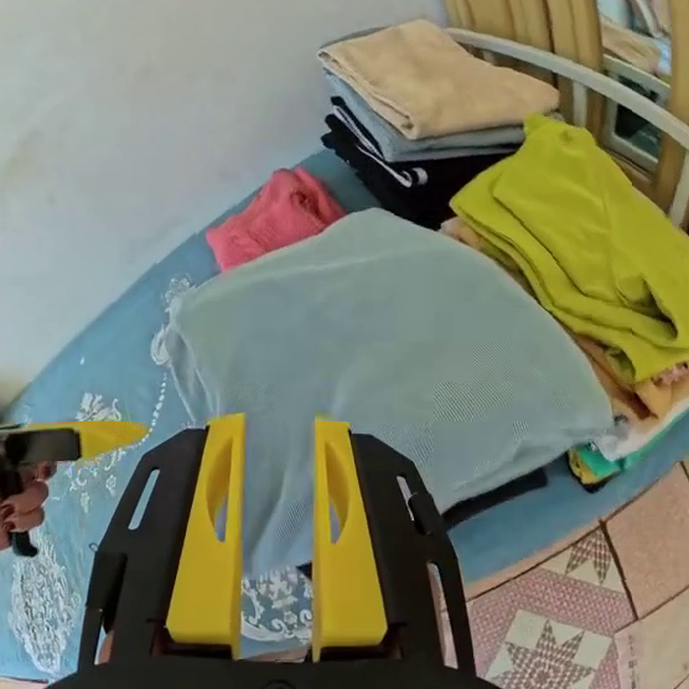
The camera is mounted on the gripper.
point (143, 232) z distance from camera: 94.4 cm
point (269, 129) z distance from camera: 91.7 cm
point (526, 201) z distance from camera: 43.5 cm
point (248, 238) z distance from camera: 70.3 cm
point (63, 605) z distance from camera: 50.9 cm
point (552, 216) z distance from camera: 42.0 cm
